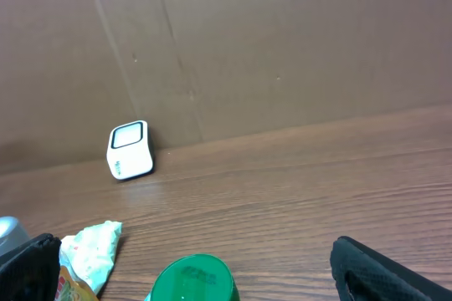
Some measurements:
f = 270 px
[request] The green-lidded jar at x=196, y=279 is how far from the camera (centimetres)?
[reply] Somewhere near 20.9 centimeters.
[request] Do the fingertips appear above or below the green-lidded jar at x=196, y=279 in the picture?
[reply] In the picture, the fingertips are above the green-lidded jar at x=196, y=279.
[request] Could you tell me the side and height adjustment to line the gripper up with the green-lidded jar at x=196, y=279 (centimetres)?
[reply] Go 0.5 centimeters to the left and 10.8 centimeters down.
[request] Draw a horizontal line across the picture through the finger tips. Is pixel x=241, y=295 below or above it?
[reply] In the picture, pixel x=241, y=295 is below the finger tips.
